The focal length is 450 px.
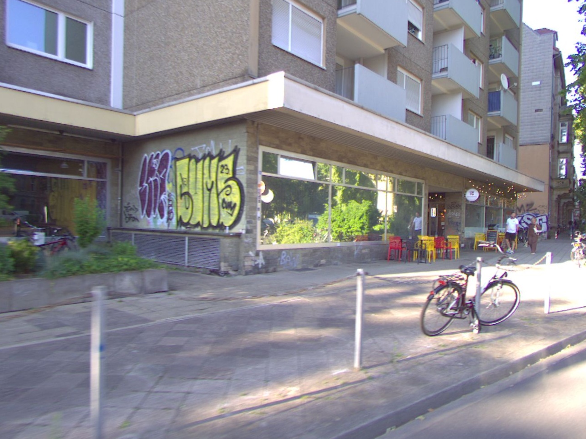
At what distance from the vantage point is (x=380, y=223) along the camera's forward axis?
26.9m

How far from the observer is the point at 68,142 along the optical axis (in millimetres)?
12478

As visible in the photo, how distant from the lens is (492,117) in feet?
83.5

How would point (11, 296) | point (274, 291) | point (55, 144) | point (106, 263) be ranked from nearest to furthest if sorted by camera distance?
point (11, 296) → point (106, 263) → point (274, 291) → point (55, 144)

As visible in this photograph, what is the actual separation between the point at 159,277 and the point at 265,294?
2861 mm

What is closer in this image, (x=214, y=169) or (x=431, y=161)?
(x=214, y=169)

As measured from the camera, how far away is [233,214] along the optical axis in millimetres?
10509

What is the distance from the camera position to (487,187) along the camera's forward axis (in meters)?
24.3

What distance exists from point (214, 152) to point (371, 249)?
6420 mm

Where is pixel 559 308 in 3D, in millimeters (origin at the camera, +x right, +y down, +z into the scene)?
(4349, 1406, 7466)

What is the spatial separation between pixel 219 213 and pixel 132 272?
3.71 m

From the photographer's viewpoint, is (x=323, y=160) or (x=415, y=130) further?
(x=415, y=130)

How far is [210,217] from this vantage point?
1095 centimetres

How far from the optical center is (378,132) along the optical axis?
39.6ft

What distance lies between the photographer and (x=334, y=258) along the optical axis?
13139mm

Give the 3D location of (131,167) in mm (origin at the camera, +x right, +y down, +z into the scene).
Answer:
(-4871, -1515, 13374)

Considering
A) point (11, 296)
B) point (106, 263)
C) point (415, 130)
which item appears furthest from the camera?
point (415, 130)

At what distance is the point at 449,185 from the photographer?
20.1m

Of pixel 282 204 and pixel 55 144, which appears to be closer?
pixel 55 144

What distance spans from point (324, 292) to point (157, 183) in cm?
658

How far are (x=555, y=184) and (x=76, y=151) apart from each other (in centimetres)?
4264

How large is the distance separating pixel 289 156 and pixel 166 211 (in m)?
3.67

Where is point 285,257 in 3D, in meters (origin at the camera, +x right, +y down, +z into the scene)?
(-0.18, 0.93, 11.44)
